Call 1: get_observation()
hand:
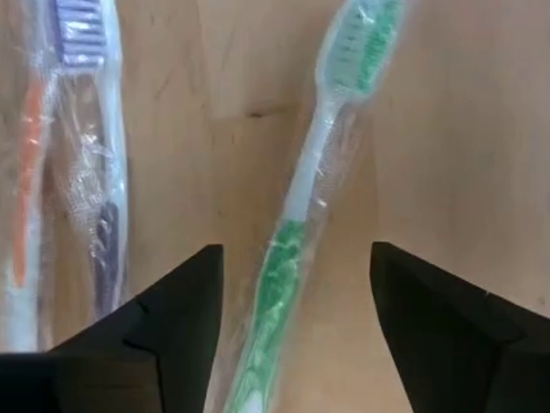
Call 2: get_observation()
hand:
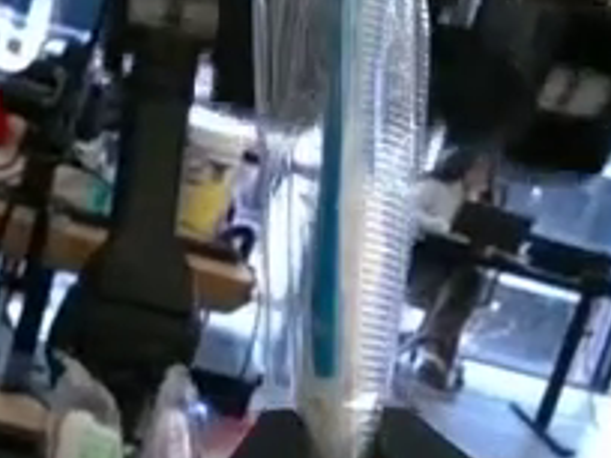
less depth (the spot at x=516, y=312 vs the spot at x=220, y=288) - The spot at x=220, y=288.
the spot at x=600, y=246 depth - 492.8 cm.
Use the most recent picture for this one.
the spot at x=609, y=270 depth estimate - 468.6 cm.
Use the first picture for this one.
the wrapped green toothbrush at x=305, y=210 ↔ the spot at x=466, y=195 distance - 4.5 cm.
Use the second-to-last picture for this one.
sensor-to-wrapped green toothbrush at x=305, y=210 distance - 12.0 cm.
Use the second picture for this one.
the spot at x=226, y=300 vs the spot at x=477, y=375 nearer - The spot at x=226, y=300.
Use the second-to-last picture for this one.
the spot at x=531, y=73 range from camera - 11.3 cm.
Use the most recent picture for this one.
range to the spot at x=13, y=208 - 155.2 cm.
